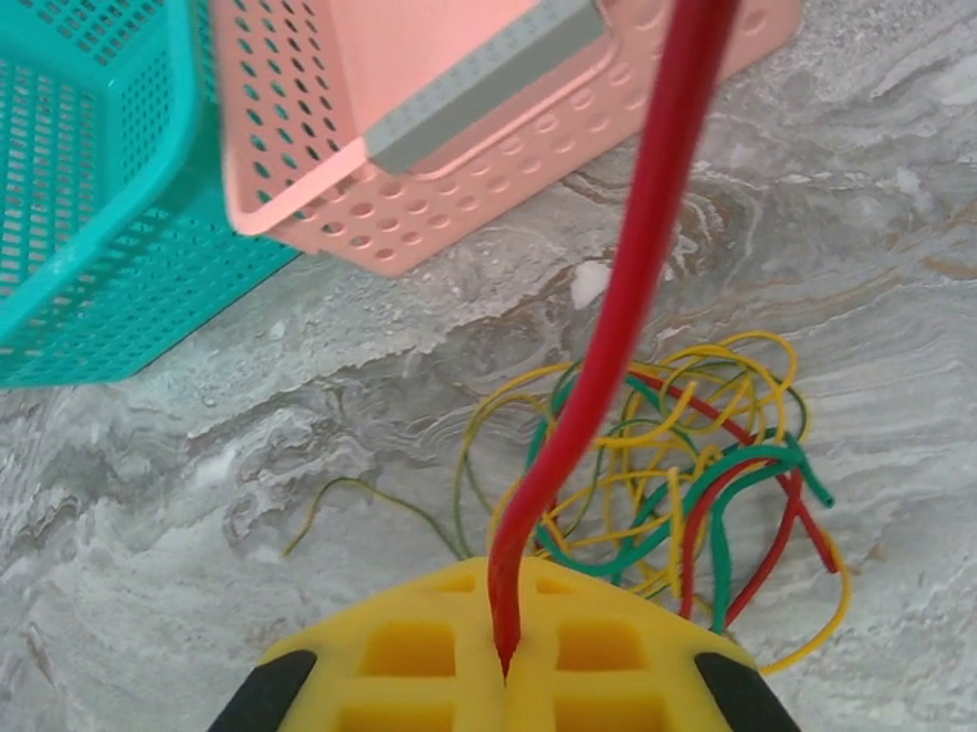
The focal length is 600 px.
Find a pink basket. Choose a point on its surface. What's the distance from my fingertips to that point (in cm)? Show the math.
Where the fingertips would meet: pixel (504, 592), depth ≈ 9.3 cm
Pink basket: pixel (324, 77), depth ≈ 31.6 cm
Forward = object depth - fingertip depth = 31.6 - 9.3 = 22.3 cm
Right of the fingertips ≈ -9.2 cm
Down from the fingertips ≈ -18.9 cm
Distance = √(forward² + right² + down²) = √(22.3² + (-9.2)² + (-18.9)²) = 30.6 cm
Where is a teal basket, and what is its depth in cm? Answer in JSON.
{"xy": [119, 250], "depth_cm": 24.6}
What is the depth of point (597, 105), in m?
0.210
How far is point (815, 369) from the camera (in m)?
0.185
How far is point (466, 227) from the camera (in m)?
0.258
